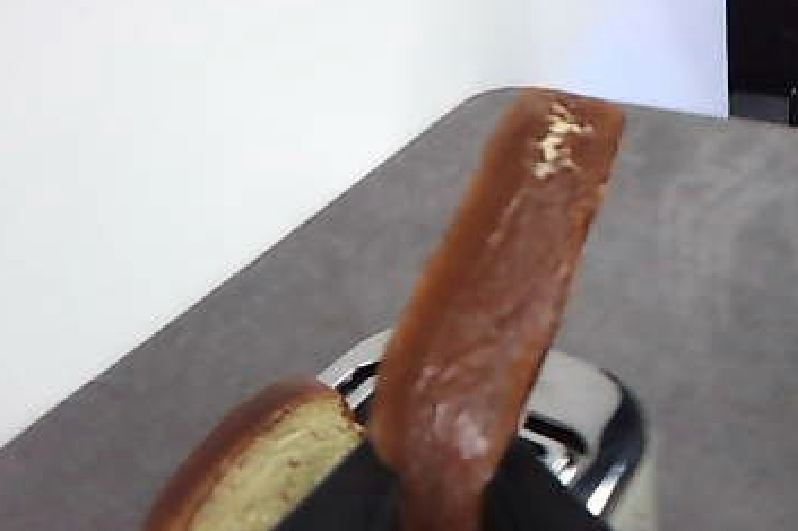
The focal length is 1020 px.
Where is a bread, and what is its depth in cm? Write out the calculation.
Pixel: (489, 358)
Edge pixels: (381, 373), (523, 408)
Span in the image = √((523 - 381)² + (408 - 373)²) = 146 px
True span ≈ 1.6 cm
Depth = focal length · true span / span in the image = 1020 · 1.6 / 146 = 11.2 cm
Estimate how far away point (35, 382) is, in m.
0.766
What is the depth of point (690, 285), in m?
0.779
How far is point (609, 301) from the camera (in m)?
0.779
